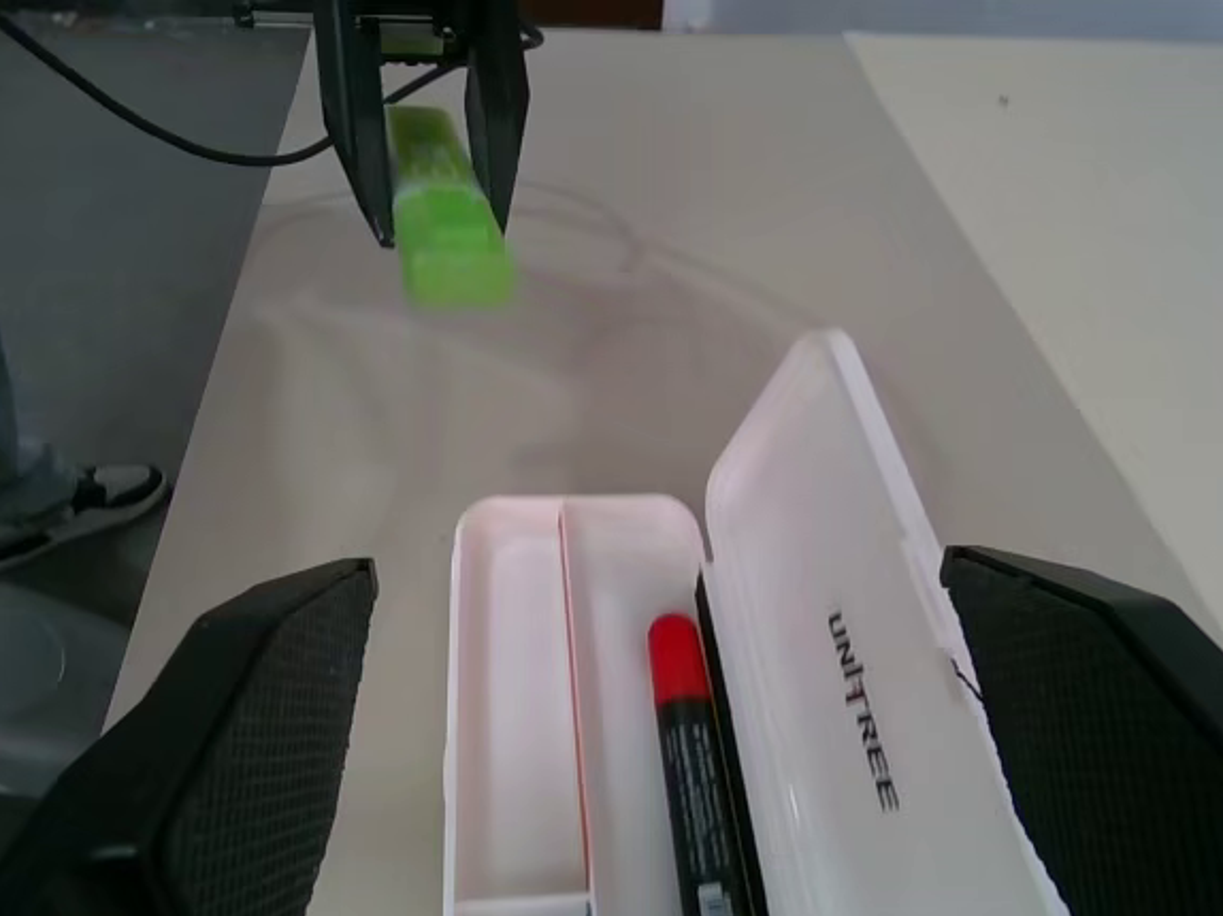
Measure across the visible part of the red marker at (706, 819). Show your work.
Real size ~ 1.6 cm
Opposite edges: (672, 824), (731, 816)
Size in pixels = sqrt((731 - 672)**2 + (824 - 816)**2) = 60 px
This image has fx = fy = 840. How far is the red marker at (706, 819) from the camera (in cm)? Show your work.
Distance from the camera = focal length * real size / size in pixels = 840 * 1.6 / 60 = 22.4 cm
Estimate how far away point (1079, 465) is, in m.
0.345
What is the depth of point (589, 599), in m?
0.286
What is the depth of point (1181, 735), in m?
0.063
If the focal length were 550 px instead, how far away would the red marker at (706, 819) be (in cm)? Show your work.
Distance from the camera = focal length * real size / size in pixels = 550 * 1.6 / 60 = 14.7 cm
